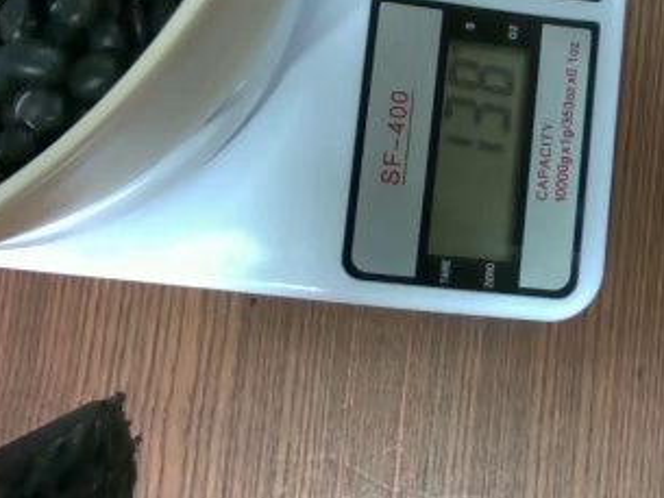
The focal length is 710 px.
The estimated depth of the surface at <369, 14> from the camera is 17 centimeters.
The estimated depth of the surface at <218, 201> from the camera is 17 centimeters.
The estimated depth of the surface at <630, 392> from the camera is 17 centimeters.
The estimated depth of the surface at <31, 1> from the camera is 14 centimeters.
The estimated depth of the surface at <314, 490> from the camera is 19 centimeters.
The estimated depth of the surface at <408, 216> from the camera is 17 centimeters.
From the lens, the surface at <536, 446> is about 18 centimeters away.
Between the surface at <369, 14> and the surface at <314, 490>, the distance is 12 centimeters.
